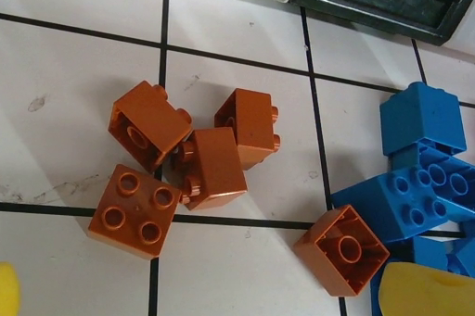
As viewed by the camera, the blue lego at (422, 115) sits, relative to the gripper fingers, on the right.
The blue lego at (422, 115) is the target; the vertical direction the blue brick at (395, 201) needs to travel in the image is up.
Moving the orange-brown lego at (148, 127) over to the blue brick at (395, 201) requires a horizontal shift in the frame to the right.
